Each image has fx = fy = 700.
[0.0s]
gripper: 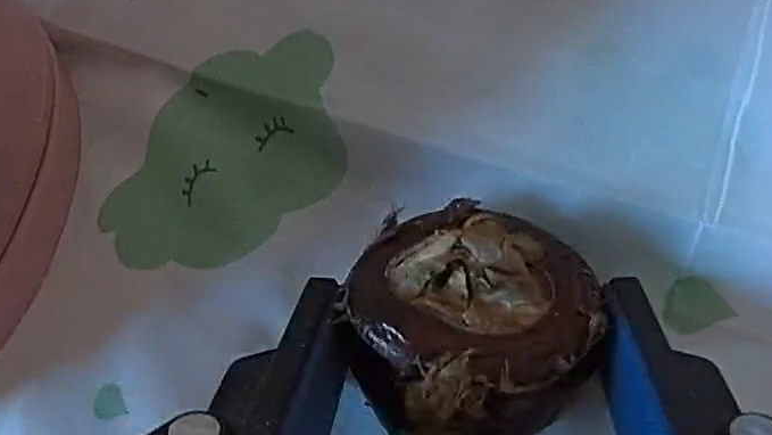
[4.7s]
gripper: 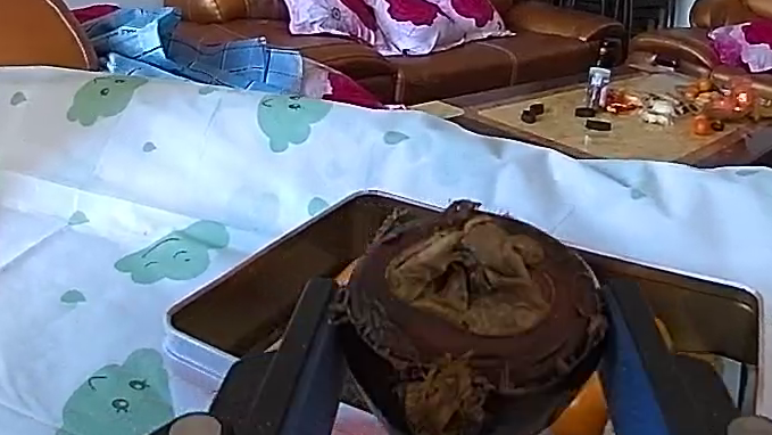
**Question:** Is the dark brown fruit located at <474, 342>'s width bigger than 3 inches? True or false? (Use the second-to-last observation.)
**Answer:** False

